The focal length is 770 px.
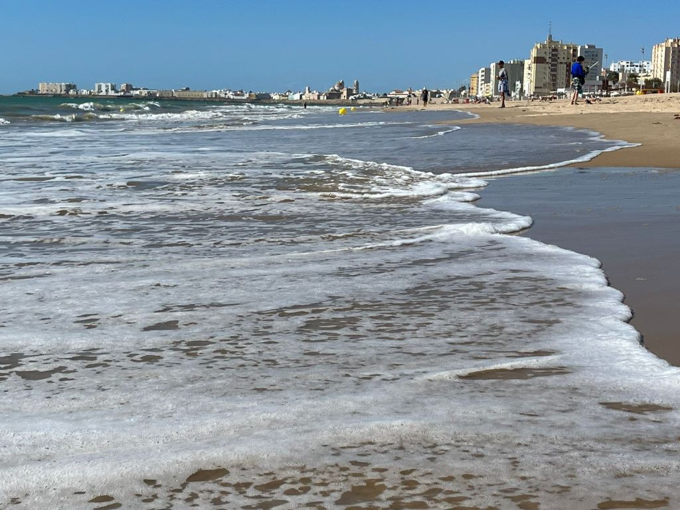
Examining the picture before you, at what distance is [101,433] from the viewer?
180cm

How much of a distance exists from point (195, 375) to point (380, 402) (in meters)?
0.56

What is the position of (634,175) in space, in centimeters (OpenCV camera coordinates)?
(290, -78, 758)

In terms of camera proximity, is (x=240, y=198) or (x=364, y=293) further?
(x=240, y=198)

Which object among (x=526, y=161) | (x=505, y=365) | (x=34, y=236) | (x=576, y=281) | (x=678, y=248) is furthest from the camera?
(x=526, y=161)

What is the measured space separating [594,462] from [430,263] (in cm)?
215

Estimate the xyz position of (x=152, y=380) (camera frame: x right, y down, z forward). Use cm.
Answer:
(-53, 35, 217)

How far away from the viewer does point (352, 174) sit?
820 centimetres

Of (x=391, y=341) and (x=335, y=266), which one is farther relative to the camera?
(x=335, y=266)

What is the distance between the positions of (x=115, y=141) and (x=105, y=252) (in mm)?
13389

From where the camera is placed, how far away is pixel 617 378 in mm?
2117

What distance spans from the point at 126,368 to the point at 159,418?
44cm

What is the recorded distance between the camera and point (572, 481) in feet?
4.95

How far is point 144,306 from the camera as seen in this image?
118 inches

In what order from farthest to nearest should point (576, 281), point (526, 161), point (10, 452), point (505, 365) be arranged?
point (526, 161), point (576, 281), point (505, 365), point (10, 452)

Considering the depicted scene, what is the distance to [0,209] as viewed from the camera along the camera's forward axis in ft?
19.2

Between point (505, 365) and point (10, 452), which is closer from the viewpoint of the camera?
point (10, 452)

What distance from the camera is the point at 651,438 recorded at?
67.6 inches

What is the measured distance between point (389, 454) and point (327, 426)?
22 centimetres

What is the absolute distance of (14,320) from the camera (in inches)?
110

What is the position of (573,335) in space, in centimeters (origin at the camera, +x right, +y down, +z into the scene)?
(77, 26, 252)

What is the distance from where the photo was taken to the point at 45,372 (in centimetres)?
224

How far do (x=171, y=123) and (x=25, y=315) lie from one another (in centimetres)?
3050
